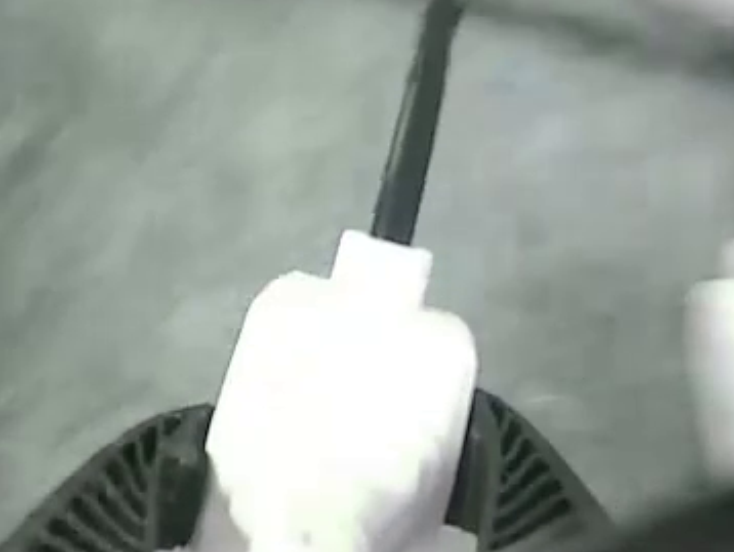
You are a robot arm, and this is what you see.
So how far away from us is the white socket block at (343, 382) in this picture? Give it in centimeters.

11.7 cm

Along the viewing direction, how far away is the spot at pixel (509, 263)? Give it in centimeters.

22.0 cm

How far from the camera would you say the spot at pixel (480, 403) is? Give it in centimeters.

12.6 cm

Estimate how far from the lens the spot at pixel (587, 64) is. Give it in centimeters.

22.6 cm

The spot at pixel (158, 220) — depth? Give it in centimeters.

22.0 cm

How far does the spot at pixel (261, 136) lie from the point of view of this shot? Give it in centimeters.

22.2 cm

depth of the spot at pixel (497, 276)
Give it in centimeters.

22.0 cm

